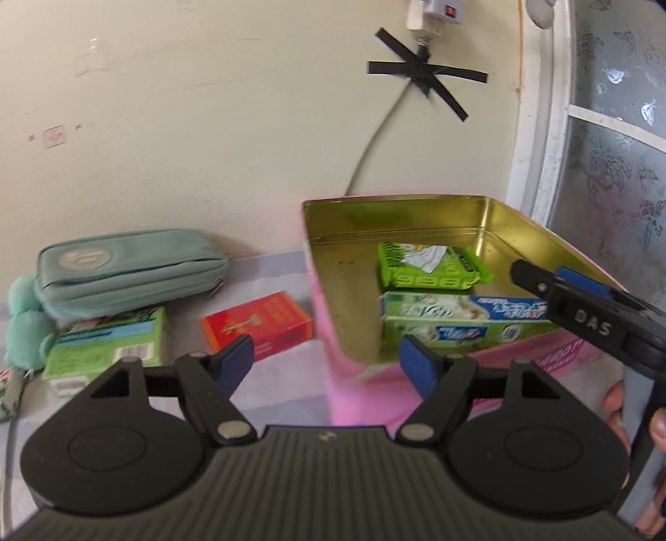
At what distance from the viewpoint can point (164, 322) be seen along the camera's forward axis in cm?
26.0

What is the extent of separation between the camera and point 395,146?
1.371 ft

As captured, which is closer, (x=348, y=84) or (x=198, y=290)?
(x=198, y=290)

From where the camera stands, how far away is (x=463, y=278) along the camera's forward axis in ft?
1.046

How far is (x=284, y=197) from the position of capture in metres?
0.402

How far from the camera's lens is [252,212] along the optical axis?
0.397 meters

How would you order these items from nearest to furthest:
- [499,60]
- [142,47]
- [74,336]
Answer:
[74,336] < [142,47] < [499,60]

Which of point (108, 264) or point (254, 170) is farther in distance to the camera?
point (254, 170)

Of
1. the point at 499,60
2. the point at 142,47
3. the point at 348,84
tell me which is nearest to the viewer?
the point at 142,47

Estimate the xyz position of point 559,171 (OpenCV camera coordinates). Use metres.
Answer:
(0.452, -0.185, 0.450)

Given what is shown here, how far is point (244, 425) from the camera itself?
62mm

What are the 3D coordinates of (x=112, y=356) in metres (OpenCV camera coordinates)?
(-0.175, 0.074, 0.204)

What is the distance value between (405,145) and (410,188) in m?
0.070

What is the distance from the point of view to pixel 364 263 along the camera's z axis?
0.390m

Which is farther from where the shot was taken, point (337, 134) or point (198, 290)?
point (337, 134)

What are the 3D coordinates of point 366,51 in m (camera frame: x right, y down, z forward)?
(0.055, -0.283, 0.333)

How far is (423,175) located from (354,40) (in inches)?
9.16

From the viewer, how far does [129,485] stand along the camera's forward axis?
3.8cm

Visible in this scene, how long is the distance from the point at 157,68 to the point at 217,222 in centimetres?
21.6

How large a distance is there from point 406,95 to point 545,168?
0.334 m

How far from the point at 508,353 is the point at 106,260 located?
342 mm

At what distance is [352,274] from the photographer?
369 millimetres

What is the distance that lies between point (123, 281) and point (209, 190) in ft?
0.547
